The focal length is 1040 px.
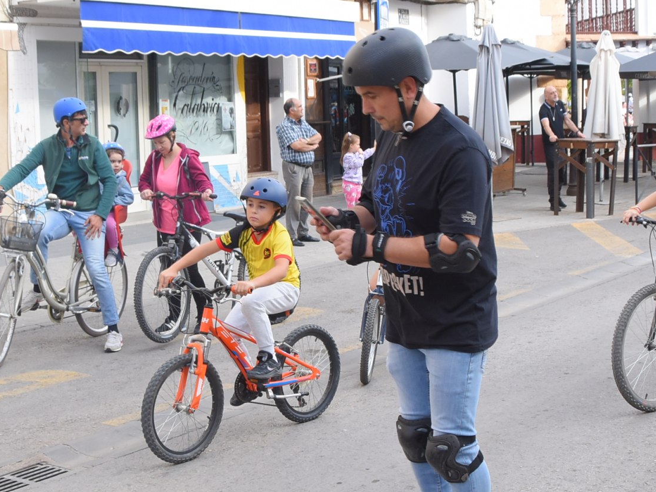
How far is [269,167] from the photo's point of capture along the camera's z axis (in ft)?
62.3

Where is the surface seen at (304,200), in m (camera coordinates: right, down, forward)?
(-0.07, -0.14, 3.26)

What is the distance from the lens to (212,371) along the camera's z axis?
5510 millimetres

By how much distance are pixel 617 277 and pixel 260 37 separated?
7586mm

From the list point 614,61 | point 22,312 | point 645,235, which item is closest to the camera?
point 22,312

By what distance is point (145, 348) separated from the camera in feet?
26.7

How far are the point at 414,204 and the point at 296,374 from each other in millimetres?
2683

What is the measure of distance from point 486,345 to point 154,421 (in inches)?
92.6

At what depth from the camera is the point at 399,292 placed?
3.52 m

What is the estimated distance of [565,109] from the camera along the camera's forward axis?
1676cm

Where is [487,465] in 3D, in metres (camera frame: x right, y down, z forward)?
(0.80, 1.09, 5.25)

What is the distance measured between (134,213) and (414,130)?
43.2 ft

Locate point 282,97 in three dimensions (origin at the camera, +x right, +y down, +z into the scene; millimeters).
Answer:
(-827, -2700, 18696)

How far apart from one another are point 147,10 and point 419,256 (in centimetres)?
1180

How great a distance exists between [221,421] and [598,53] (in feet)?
41.8

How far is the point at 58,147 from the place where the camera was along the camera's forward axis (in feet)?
25.9

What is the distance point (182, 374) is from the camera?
5384 millimetres

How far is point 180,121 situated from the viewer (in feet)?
54.5

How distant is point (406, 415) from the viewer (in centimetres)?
370

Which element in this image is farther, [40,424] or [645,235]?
[645,235]

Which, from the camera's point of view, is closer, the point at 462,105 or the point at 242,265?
the point at 242,265

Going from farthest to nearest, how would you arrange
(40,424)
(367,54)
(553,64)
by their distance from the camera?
(553,64), (40,424), (367,54)

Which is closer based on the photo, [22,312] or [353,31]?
[22,312]
